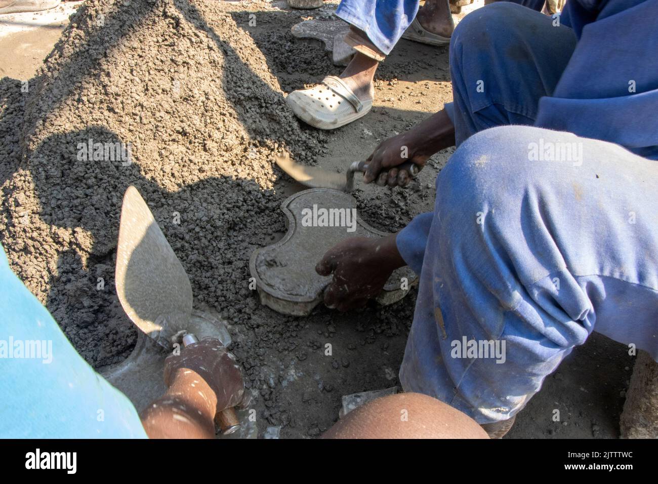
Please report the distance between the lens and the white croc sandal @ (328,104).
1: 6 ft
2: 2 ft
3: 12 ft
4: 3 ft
1
